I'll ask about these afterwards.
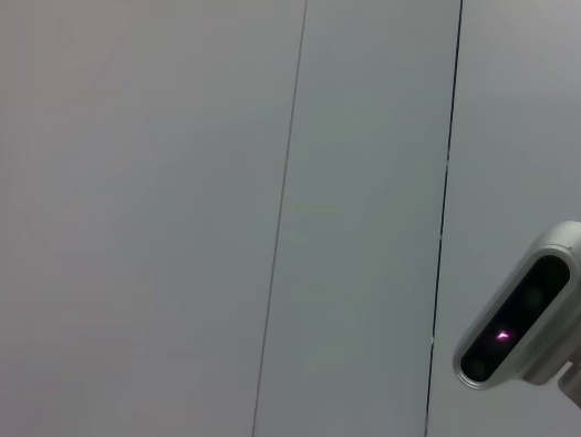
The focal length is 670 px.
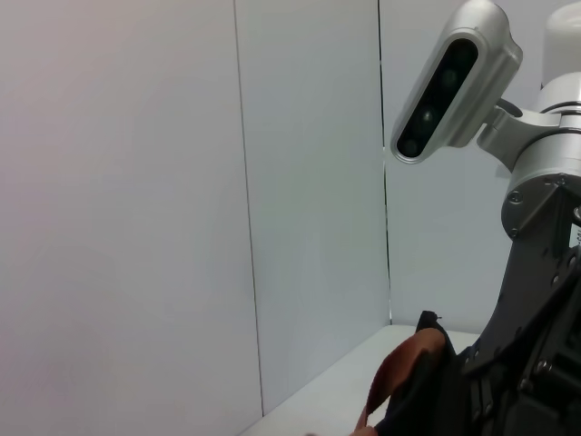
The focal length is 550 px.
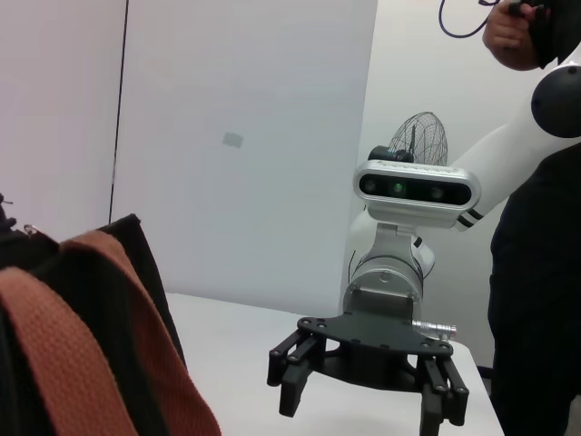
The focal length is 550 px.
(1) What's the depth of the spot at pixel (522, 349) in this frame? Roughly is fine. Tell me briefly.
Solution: 108 cm from the camera.
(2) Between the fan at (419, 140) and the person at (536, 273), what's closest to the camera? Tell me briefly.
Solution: Looks like the person.
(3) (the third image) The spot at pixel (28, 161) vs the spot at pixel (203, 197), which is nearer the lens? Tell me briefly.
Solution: The spot at pixel (28, 161), it seems.
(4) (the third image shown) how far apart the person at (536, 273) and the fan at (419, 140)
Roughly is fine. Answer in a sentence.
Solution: That's roughly 169 cm.
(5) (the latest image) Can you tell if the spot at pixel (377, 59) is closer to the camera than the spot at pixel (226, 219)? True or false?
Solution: False
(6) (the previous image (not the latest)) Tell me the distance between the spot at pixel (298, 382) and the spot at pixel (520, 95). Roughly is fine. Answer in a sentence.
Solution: It comes to 53 cm.
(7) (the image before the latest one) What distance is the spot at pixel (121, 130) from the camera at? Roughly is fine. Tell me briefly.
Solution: Depth: 47 cm.
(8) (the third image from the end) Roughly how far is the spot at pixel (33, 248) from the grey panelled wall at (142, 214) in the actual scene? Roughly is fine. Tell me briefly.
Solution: Just about 9 cm.
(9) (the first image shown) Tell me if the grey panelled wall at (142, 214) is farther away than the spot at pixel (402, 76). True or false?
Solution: False
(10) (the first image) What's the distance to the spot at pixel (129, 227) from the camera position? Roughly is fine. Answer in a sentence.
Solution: Its depth is about 49 cm.
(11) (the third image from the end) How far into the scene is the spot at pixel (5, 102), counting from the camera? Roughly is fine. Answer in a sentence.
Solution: Its depth is about 41 cm.
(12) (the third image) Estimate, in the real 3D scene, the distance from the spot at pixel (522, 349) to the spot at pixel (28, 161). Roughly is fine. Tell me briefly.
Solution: Roughly 93 cm.
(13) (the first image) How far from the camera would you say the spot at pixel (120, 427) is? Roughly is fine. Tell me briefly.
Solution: Roughly 48 cm from the viewpoint.
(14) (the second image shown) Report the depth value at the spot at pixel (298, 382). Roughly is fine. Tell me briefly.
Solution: Looks like 73 cm.
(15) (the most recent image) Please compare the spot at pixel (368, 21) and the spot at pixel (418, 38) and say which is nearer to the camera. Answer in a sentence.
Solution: The spot at pixel (368, 21) is closer.
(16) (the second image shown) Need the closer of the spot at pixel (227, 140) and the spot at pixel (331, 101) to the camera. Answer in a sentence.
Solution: The closer one is the spot at pixel (227, 140).
